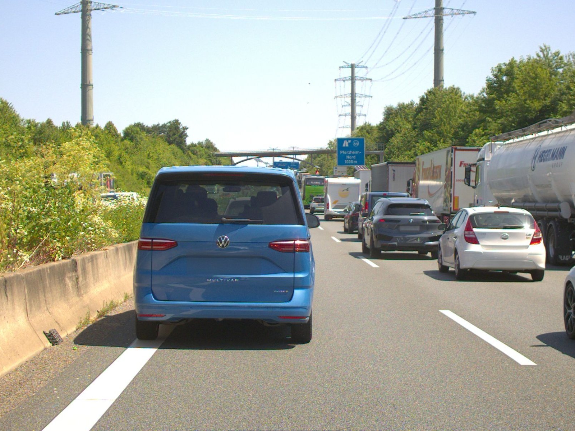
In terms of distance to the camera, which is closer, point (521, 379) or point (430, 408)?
point (430, 408)

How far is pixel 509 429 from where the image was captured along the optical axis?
8.33 m

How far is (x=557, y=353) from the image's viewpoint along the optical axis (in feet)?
41.4

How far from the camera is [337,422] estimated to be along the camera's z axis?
8414mm

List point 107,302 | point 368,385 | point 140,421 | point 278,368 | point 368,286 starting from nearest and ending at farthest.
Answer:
point 140,421 < point 368,385 < point 278,368 < point 107,302 < point 368,286

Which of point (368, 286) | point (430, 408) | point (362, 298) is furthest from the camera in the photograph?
point (368, 286)

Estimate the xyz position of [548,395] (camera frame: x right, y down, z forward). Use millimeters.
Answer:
(2084, 1429, 9850)

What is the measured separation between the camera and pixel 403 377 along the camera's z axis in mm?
10753

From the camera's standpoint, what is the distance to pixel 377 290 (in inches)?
844

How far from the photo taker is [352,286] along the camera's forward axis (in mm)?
22281

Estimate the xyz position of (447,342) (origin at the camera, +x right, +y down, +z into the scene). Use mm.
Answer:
(1770, 1388, 13619)

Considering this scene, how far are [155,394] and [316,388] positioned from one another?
1386mm

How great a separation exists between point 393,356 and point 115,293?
5.85 metres

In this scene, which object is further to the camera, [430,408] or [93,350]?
[93,350]

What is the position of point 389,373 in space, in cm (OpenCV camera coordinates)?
(92, 142, 1118)

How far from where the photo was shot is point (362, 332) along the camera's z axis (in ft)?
47.2

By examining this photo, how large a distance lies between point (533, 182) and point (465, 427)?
27723mm

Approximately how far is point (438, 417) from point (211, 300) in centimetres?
409

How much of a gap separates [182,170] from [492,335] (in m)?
4.23

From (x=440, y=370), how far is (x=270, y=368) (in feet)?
5.13

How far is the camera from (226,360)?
38.4 ft

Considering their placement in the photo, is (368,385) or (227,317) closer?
(368,385)

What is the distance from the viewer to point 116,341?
512 inches
